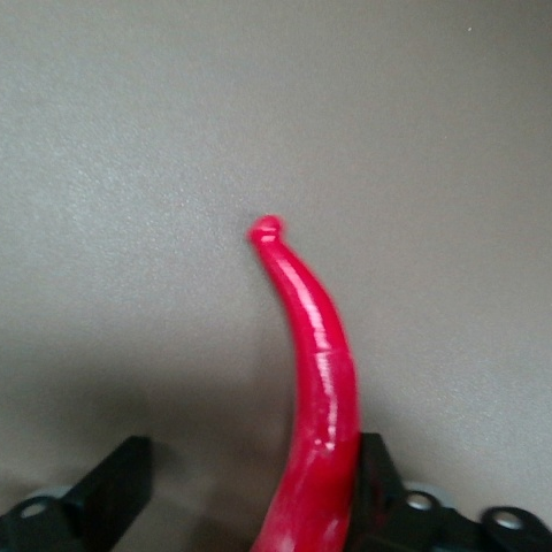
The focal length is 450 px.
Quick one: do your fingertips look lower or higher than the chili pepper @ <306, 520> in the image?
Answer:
higher
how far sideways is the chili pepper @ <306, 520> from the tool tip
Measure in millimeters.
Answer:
right by 18 mm
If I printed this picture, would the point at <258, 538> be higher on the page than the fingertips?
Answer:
no
